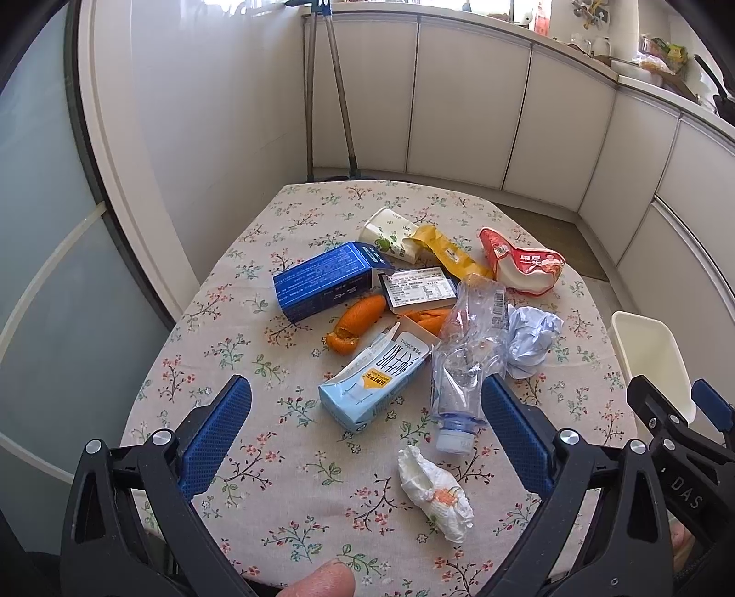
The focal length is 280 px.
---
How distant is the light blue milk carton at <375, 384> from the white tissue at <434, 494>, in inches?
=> 4.4 inches
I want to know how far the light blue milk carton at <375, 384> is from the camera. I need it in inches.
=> 9.8 inches
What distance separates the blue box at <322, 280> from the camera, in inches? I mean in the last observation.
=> 12.3 inches
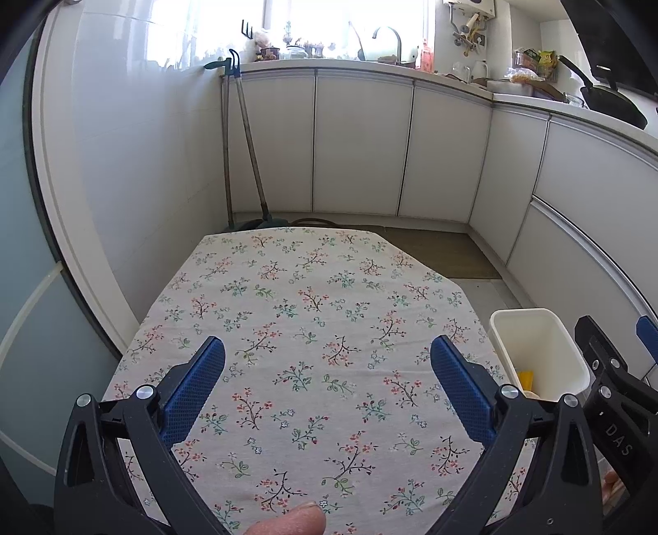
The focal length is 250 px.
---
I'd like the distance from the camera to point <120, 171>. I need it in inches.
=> 16.0 inches
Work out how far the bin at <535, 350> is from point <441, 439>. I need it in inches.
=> 16.2 inches
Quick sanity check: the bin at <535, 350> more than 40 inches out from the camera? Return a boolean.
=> false
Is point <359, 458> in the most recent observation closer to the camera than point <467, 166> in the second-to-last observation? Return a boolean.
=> true
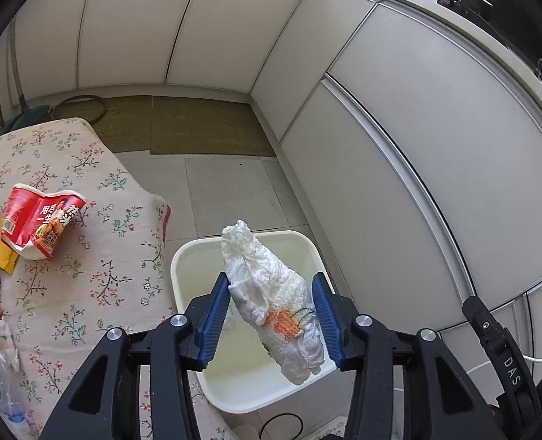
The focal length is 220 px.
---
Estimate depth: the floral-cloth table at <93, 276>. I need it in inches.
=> 7.6 inches
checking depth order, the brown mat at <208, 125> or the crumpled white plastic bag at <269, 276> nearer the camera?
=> the crumpled white plastic bag
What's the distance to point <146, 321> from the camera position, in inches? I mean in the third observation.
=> 7.9 inches
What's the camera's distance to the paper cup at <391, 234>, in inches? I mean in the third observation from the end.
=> 15.6 inches
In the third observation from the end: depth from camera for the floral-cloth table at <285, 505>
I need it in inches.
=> 7.5 inches
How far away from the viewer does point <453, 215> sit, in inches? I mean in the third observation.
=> 12.7 inches
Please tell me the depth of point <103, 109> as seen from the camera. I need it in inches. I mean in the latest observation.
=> 24.8 inches
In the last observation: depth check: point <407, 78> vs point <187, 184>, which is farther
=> point <187, 184>
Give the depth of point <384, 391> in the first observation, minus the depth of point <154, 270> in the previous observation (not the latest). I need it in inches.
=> -14.0 inches
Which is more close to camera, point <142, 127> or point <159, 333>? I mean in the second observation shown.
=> point <159, 333>
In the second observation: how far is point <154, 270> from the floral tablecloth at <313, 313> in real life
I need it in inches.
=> 19.7 inches
